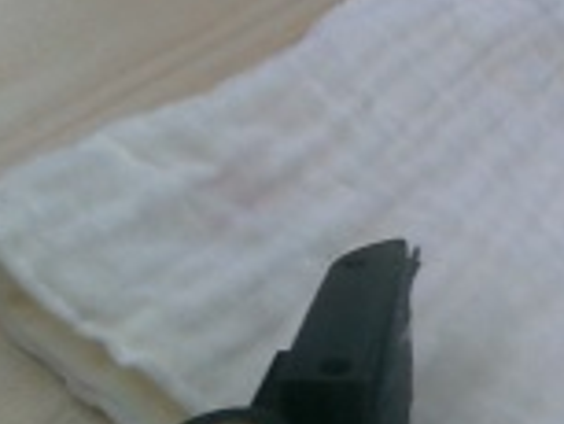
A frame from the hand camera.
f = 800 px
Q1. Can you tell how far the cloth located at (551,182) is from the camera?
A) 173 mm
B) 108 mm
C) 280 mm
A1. A

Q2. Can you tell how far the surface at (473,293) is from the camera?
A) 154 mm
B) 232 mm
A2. A

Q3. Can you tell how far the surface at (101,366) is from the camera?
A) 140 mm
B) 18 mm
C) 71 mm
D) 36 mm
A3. A

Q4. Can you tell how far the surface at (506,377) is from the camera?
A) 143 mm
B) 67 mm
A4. A

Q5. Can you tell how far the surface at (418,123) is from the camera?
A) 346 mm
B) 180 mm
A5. B

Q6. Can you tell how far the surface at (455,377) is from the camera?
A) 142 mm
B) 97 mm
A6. A

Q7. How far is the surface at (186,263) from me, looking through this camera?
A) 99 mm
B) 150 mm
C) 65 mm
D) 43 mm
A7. B

